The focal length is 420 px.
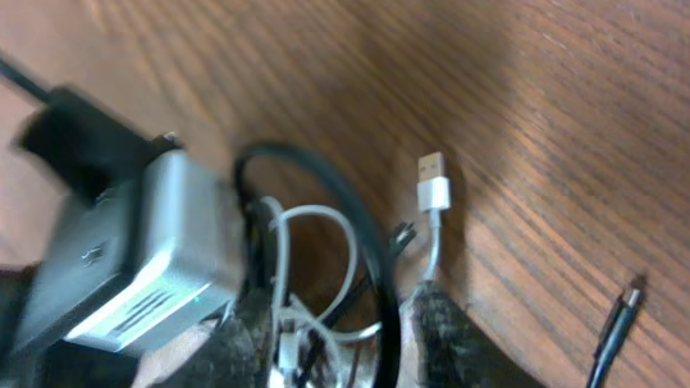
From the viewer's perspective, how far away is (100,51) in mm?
288

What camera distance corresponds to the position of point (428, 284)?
196 millimetres

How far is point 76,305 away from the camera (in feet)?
0.32

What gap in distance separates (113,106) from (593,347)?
1.014ft

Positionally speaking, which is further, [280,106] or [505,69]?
[280,106]

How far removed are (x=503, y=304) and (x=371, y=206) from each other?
73 millimetres

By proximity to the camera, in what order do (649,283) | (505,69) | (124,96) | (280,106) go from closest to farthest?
1. (649,283)
2. (505,69)
3. (280,106)
4. (124,96)

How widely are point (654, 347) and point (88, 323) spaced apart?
19.4 cm

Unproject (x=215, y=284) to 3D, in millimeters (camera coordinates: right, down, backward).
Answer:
(-33, 23, -107)

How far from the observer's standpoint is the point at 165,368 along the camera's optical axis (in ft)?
0.86

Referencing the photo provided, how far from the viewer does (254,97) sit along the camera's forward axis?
0.23 m

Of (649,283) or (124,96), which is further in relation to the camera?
(124,96)

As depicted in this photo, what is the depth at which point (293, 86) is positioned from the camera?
0.23m

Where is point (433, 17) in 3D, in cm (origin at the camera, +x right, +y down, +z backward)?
(4.2, -8.4, -19.6)

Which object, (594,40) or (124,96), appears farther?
(124,96)

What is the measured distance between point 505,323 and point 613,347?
40 mm

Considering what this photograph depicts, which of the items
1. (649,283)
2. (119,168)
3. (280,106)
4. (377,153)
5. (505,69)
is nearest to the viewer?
(119,168)

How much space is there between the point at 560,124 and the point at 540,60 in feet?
0.10

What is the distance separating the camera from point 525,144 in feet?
0.59

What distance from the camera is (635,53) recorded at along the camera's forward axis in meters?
0.16

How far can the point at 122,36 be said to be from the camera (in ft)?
0.92

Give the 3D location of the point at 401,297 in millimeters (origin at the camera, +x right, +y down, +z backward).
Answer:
(27, 49, -201)

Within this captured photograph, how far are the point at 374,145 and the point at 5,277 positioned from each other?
15.8 centimetres
